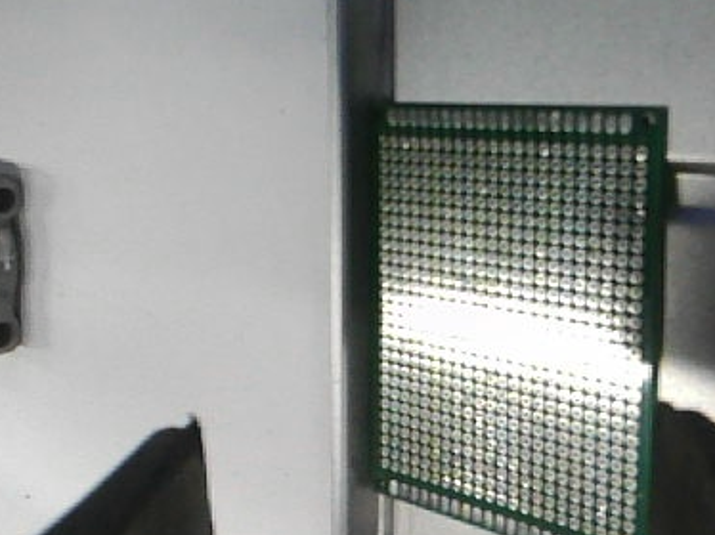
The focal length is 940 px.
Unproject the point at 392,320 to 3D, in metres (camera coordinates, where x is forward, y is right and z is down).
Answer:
(0.186, 0.007, 0.010)

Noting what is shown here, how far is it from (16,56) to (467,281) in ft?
0.530

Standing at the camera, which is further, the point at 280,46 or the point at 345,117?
the point at 280,46

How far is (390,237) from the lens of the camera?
183 mm

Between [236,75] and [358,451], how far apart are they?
8.7 centimetres

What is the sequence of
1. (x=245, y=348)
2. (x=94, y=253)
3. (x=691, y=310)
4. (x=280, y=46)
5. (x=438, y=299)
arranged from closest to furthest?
1. (x=691, y=310)
2. (x=438, y=299)
3. (x=280, y=46)
4. (x=245, y=348)
5. (x=94, y=253)

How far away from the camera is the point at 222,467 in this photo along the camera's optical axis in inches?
9.26

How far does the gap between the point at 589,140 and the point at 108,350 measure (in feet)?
0.514

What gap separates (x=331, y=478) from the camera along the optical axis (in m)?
0.210

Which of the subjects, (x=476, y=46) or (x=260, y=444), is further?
(x=260, y=444)

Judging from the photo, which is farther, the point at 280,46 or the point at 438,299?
the point at 280,46

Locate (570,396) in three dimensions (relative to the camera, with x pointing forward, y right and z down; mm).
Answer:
(162, 37, 22)

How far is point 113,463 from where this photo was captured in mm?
266

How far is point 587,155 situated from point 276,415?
102mm

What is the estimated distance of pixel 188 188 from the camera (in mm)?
228

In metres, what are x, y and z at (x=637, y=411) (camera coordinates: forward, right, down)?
(0.154, 0.046, 0.024)

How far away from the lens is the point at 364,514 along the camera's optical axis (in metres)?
0.196

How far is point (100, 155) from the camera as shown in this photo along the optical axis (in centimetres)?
24.9

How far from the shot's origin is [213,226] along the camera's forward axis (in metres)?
0.224

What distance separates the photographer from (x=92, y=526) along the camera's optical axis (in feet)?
0.300

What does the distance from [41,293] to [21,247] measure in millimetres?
15

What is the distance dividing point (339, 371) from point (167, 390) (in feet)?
0.235

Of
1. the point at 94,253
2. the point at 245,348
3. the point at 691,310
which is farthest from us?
the point at 94,253
